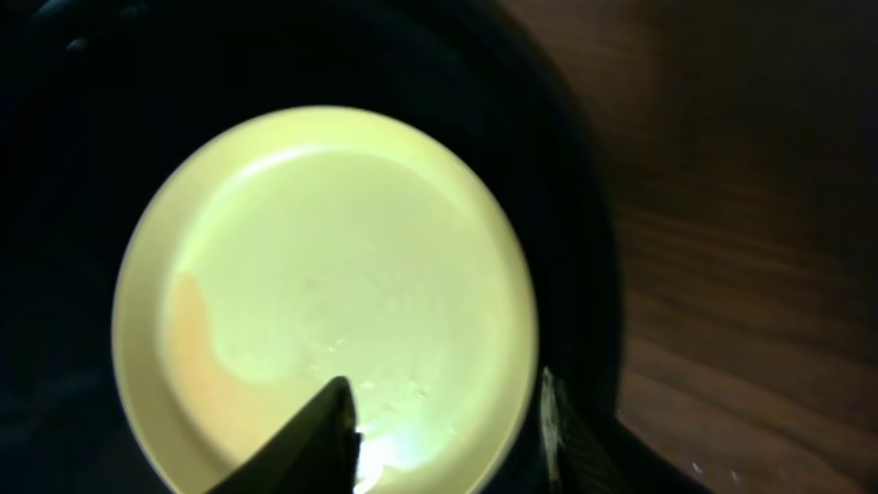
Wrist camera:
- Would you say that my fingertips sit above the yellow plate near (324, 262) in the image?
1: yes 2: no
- 2
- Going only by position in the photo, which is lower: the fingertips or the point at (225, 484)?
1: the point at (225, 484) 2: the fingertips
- 1
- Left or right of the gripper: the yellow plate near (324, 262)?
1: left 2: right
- 1
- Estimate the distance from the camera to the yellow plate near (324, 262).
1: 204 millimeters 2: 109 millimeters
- 1
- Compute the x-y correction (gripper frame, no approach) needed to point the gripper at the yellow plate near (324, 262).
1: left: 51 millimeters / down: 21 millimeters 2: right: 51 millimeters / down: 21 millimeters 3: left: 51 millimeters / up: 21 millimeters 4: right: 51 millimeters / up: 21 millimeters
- 1
